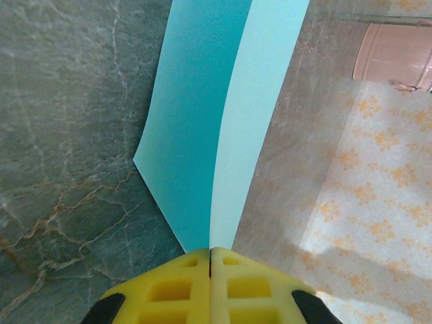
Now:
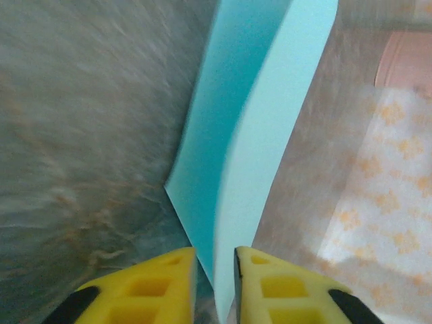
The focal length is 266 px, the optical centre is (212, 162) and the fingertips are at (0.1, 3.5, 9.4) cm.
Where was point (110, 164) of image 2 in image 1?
[54, 164]
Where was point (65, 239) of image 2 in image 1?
[0, 253]
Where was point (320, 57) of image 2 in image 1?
[296, 48]
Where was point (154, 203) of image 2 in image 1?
[115, 205]
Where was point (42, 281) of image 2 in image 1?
out of view
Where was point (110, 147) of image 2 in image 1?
[52, 144]
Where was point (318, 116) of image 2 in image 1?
[296, 109]
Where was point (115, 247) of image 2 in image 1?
[68, 256]
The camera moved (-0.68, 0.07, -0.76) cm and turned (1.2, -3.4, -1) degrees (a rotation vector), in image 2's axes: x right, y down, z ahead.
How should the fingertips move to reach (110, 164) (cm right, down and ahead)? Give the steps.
In image 1: (54, 164)
Lens distortion: small
Corrected for the turn = (54, 164) rotated by (-1.2, 3.4, 1) degrees = (75, 167)
Disparity in x = 75 - 110 = -35 px
Pixels from centre = 75 - 212 = -137 px
Depth = (focal length × move right - pixels from centre × move ahead) / disparity = (266 × (-0.68) - (-137) × (-0.76)) / (-35) = (-180.88 - 104.12) / (-35) = -285 / (-35) = 8.1 cm
Right of the camera = (x - centre x) × depth / focal length = (110 - 212) × 8.1 / 266 = -3.1 cm
Down from the camera = (y - centre y) × depth / focal length = (164 - 162) × 8.1 / 266 = 0.1 cm
Offset = (right, down, depth) - fingertips = (-3.1, 0.1, 8.1) - (0.1, 3.5, 9.4) = (-3.2, -3.4, -1.3) cm
Between the fingers? no
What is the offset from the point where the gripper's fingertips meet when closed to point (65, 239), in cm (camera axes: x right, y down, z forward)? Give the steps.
In image 1: (0, 253)
Lens distortion: small
Corrected for the turn = (0, 253) rotated by (-1.2, 3.4, 1) degrees = (22, 252)
Disparity in x = 22 - 65 = -43 px
Pixels from centre = 22 - 212 = -190 px
Depth = (focal length × move right - pixels from centre × move ahead) / disparity = (266 × (-0.68) - (-190) × (-0.76)) / (-43) = (-180.88 - 144.4) / (-43) = -325.28 / (-43) = 7.6 cm
Right of the camera = (x - centre x) × depth / focal length = (65 - 212) × 7.6 / 266 = -4.2 cm
Down from the camera = (y - centre y) × depth / focal length = (239 - 162) × 7.6 / 266 = 2.2 cm
Offset = (right, down, depth) - fingertips = (-4.2, 2.2, 7.6) - (0.1, 3.5, 9.4) = (-4.3, -1.3, -1.8) cm
Between the fingers? no
